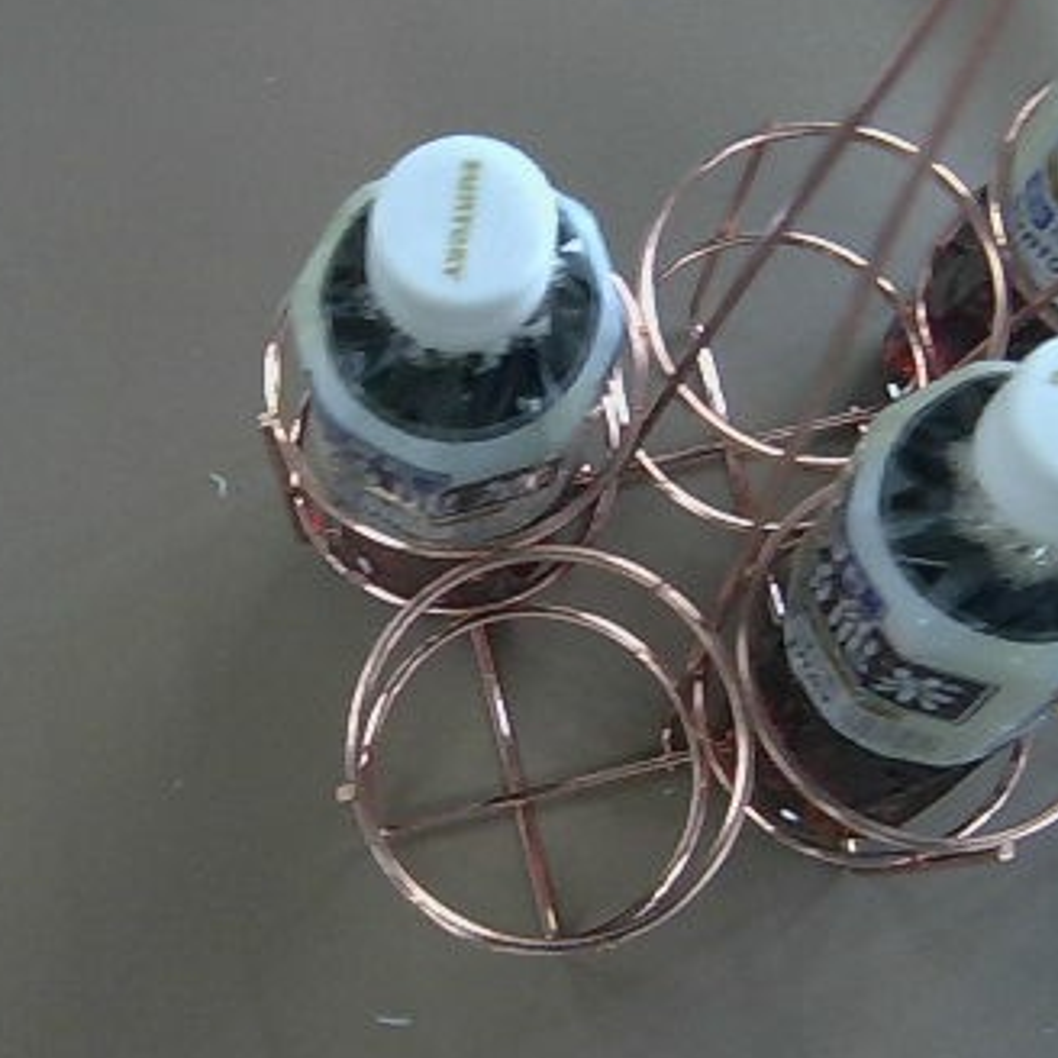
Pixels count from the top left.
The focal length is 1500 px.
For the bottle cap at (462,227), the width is four centimetres.
